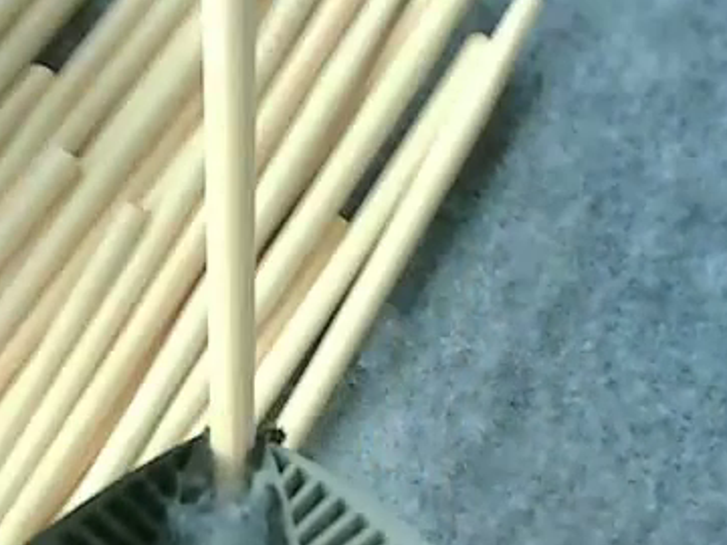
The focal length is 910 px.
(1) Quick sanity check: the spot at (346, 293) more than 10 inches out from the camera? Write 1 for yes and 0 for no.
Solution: 0
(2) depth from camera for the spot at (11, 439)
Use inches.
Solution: 7.0
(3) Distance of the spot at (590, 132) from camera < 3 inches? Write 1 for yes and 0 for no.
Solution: 0
